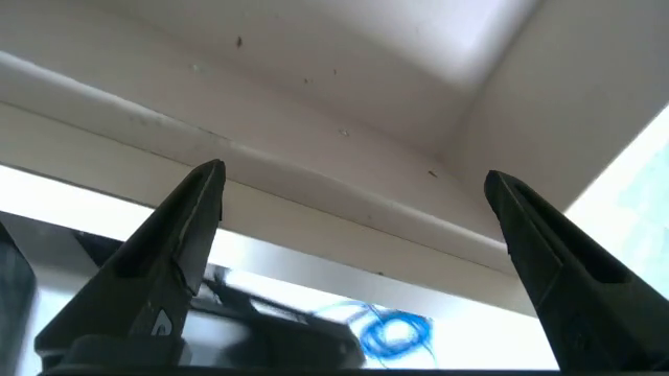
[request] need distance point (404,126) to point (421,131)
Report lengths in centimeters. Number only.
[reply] 1.7
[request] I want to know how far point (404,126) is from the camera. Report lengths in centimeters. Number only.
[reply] 29.7
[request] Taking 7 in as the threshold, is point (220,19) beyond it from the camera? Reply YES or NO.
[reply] YES
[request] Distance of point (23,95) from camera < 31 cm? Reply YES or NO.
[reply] YES
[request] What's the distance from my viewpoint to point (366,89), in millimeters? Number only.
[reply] 276
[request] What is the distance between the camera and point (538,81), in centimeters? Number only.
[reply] 23.4
